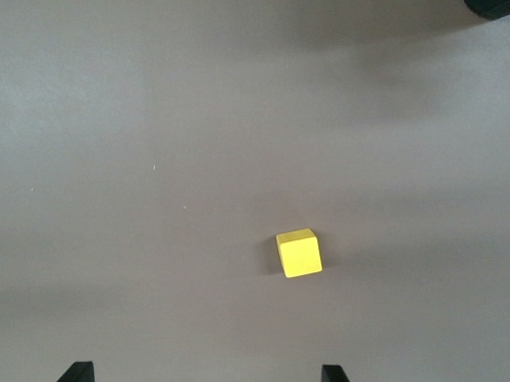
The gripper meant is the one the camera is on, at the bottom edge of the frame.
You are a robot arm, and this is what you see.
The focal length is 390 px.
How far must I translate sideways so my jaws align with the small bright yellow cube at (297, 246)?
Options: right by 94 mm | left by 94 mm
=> right by 94 mm
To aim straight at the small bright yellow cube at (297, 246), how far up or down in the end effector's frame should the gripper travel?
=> Up by 3 mm
